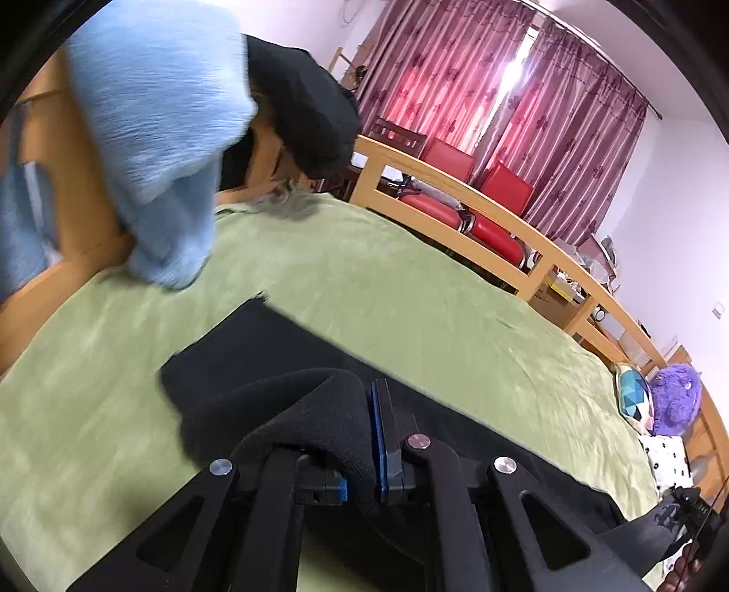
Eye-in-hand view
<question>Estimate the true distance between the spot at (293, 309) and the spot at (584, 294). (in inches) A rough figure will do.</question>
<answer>85 inches.</answer>
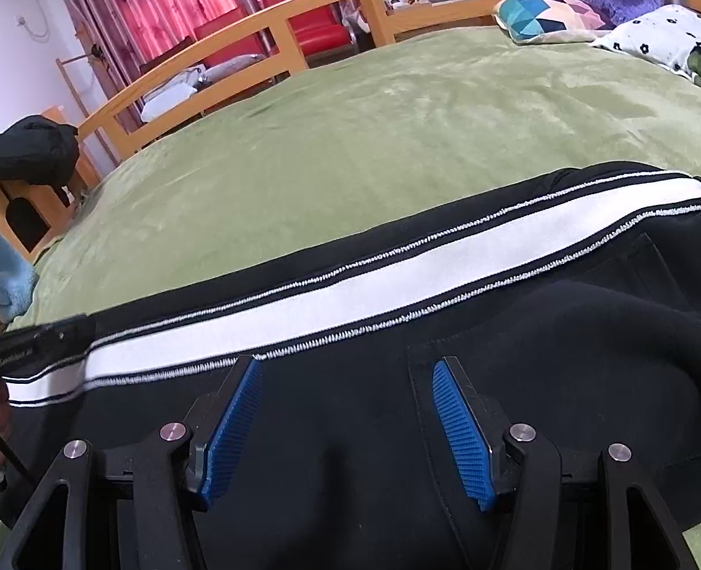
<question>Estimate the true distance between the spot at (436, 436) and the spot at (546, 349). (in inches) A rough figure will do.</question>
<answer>3 inches.</answer>
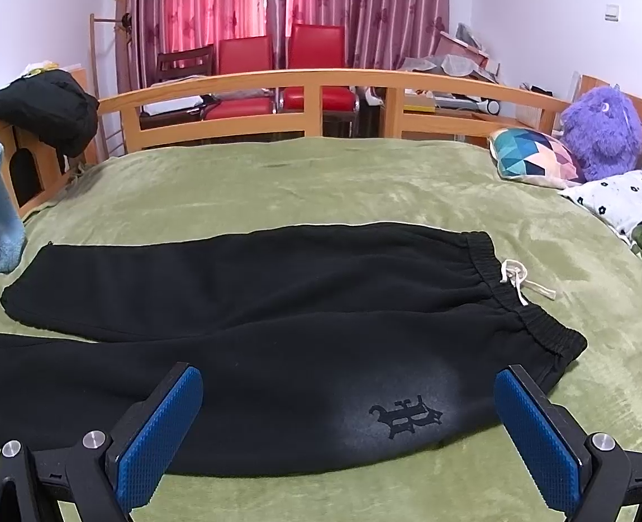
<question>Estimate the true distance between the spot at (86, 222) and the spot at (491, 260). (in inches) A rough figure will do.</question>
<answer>36 inches.</answer>
